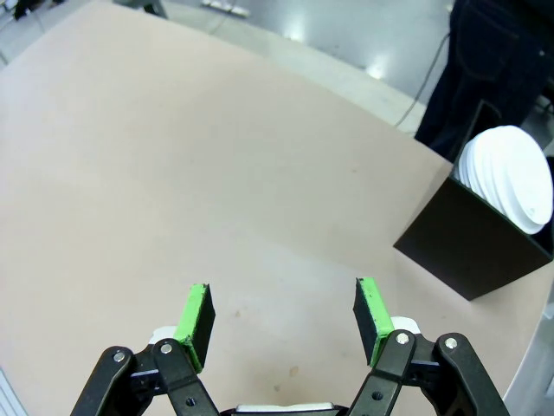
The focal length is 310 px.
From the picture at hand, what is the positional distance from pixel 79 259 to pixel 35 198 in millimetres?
147

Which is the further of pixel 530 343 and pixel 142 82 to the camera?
pixel 142 82

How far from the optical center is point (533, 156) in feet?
0.61

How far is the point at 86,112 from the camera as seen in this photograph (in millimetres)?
436

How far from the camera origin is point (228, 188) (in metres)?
0.36

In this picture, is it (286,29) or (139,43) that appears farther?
(286,29)

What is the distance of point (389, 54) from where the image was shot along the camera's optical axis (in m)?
1.79

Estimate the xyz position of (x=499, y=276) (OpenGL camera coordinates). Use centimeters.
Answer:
(19.7, -5.4, -22.8)

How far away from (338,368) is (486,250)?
0.565ft

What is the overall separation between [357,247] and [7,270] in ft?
1.55

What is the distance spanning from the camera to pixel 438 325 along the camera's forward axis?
0.28m

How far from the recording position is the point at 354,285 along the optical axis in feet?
1.01

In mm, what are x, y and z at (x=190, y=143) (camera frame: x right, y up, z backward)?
(-114, 93, -393)

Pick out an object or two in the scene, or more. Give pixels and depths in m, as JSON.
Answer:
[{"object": "black box", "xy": [467, 247], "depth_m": 0.234}]

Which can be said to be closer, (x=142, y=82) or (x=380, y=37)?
(x=142, y=82)

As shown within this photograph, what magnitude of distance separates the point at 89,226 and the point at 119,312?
12.0 cm

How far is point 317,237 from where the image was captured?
0.33 m

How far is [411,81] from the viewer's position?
169.2cm
